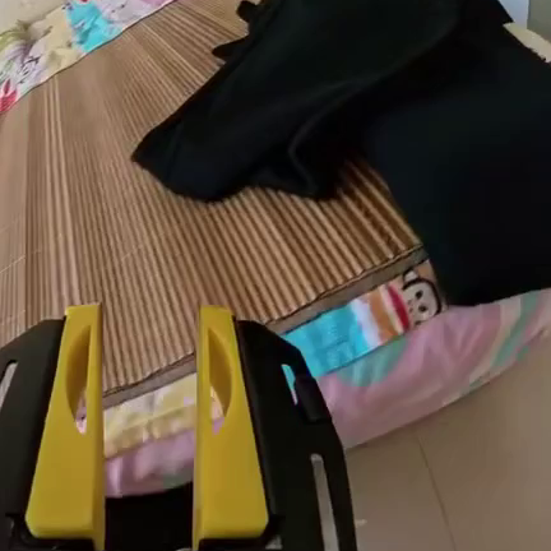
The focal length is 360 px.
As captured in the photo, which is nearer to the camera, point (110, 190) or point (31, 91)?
point (110, 190)

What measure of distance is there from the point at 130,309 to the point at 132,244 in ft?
0.230

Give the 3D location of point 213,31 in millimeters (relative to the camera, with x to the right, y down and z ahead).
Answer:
(-69, -398, 516)

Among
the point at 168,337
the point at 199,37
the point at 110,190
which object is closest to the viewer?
the point at 168,337

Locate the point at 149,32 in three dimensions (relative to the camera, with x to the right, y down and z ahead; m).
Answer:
(-0.200, -0.479, 0.587)

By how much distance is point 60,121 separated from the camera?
0.480m

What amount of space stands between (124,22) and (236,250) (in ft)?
2.408

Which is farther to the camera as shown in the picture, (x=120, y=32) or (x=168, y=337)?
(x=120, y=32)

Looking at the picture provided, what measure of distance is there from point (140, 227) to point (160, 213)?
2.3 cm

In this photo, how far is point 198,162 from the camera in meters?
0.303

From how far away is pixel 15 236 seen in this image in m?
0.359

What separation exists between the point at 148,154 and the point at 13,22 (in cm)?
124.9

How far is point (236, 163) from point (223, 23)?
1.322ft

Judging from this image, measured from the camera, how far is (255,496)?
6.3 centimetres

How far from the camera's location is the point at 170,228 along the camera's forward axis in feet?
1.022

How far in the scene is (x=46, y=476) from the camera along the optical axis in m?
0.051

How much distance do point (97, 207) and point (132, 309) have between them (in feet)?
0.484

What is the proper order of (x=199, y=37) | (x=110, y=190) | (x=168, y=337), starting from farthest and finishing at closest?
(x=199, y=37), (x=110, y=190), (x=168, y=337)

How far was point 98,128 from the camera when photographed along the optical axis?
43.7cm

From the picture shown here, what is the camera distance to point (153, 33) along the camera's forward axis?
0.576 meters

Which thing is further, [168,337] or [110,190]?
[110,190]

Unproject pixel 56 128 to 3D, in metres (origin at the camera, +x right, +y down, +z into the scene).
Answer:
(-0.327, -0.250, 0.474)

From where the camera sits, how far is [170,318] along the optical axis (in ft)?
0.864
